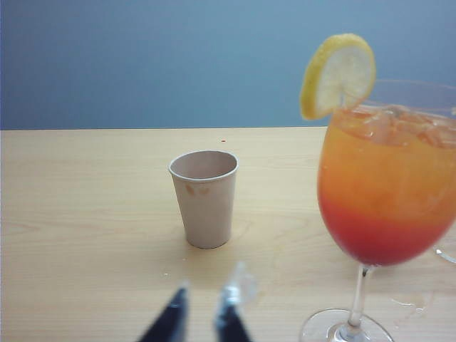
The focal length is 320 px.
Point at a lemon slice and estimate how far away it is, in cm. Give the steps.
Position in the image: (338, 75)
Edges: (338, 34), (338, 109)
Size in pixels = 109 - 34 = 75 px
Physical size: about 3.8 cm
Depth = focal length * physical size / size in pixels = 320 * 3.8 / 75 = 16.2 cm
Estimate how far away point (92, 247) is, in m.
0.370
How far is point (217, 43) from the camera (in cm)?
65.2
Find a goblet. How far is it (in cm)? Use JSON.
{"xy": [388, 206], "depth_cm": 15.6}
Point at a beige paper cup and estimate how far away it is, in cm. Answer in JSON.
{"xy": [205, 196], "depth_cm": 32.4}
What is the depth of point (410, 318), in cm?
27.9
